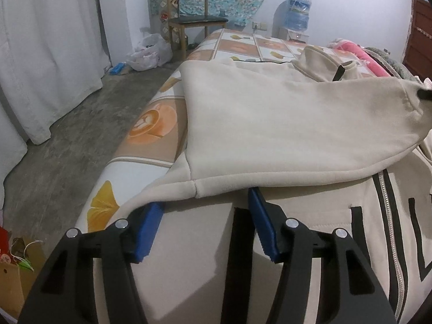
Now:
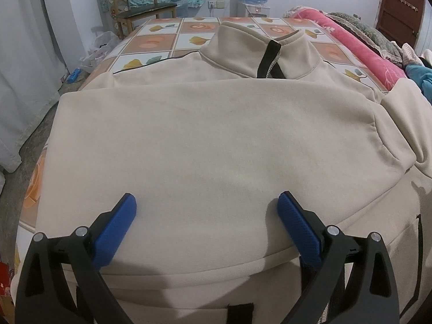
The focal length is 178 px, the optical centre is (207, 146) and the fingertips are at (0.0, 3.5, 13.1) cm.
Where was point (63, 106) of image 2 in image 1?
[195, 68]
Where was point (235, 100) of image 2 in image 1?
[330, 93]
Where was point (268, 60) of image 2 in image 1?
[337, 78]
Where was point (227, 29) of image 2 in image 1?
[313, 53]
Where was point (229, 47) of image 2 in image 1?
[314, 64]
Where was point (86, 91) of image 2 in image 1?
[215, 64]
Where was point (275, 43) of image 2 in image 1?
[342, 67]
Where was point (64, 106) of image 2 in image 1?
[196, 68]
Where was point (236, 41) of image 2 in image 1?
[319, 61]
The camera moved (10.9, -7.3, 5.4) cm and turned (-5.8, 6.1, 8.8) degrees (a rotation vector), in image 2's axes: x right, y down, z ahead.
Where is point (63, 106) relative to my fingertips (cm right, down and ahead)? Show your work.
Match in image 1: (195, 68)
Lens distortion: too large to triangulate
Estimated depth ≈ 15.0 cm
Right of the camera ≈ -16.5 cm
Down from the camera ≈ -4.6 cm
From the fingertips = (right, down, depth) - fingertips = (-16.5, -4.6, 15.0) - (0.0, 3.5, 13.1) = (-16.5, -8.1, 1.9) cm
Would closing now pinch that exact spot? no
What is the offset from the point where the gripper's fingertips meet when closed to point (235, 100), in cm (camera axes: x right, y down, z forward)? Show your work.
Match in image 1: (330, 93)
Lens distortion: too large to triangulate
Estimated depth ≈ 15.3 cm
Right of the camera = (x - centre x) · depth / focal length = (235 - 207) · 15.3 / 178 = 2.4 cm
Down from the camera = (y - centre y) · depth / focal length = (100 - 146) · 15.3 / 178 = -4.0 cm
From the fingertips = (right, down, depth) - fingertips = (2.4, -4.0, 15.3) - (0.0, 3.5, 13.1) = (2.4, -7.5, 2.2) cm
Would closing now pinch that exact spot? no
